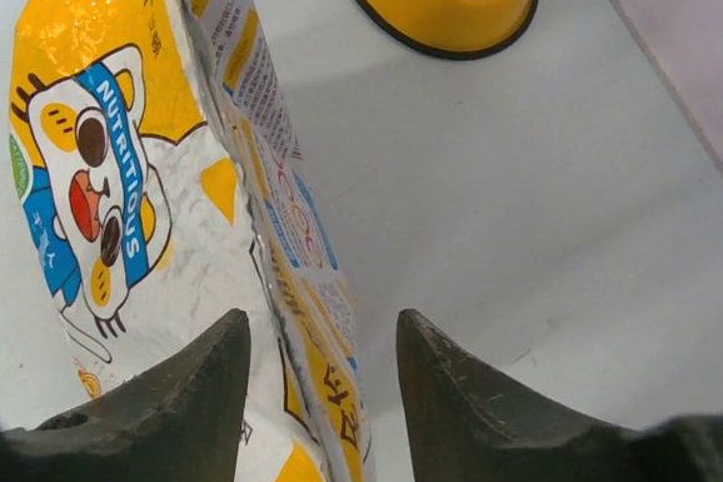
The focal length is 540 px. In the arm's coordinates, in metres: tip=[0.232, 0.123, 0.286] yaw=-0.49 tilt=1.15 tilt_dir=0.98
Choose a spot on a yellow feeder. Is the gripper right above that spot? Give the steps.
Yellow feeder: pixel (453, 23)
Spot straight below the gripper: (302, 331)
Error right in the picture ≈ 0.180 m
Error up in the picture ≈ 0.315 m
Picture right, in the arm's axes = (cos(yaw), sin(yaw)) = (cos(-0.49), sin(-0.49)) = (0.882, -0.471)
Picture up, in the arm's axes = (-sin(yaw), cos(yaw)) = (0.471, 0.882)
Move = error right × picture right + error up × picture up = 0.180 × (0.882, -0.471) + 0.315 × (0.471, 0.882) = (0.307, 0.193) m
New position = tip + move = (0.232, 0.123) + (0.307, 0.193) = (0.539, 0.316) m
Distance to move = √(0.307² + 0.193²) = 0.363 m
Lined up (within 0.02 m)? 0.363 ≥ 0.02, so no
